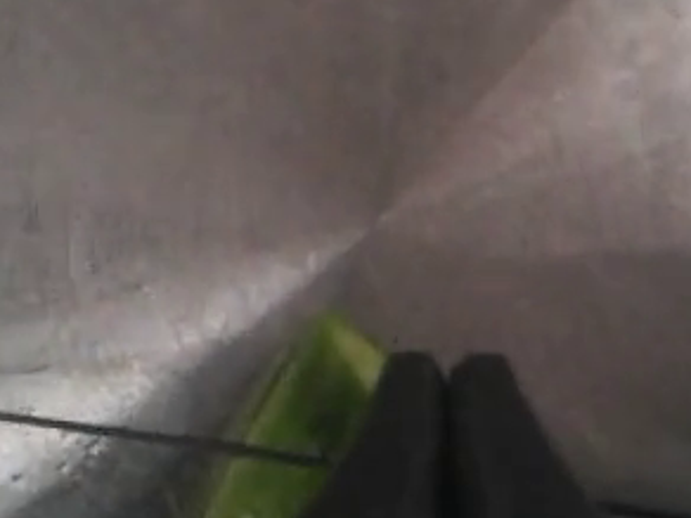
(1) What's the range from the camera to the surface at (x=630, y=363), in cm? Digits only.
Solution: 18.6
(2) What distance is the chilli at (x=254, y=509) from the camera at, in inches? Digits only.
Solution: 6.5
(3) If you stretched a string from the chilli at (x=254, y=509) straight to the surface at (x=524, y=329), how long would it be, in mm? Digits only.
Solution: 49
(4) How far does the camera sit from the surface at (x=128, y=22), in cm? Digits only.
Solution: 17.9
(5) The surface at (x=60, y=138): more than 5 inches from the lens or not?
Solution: yes
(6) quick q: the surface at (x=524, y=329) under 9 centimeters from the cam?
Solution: no
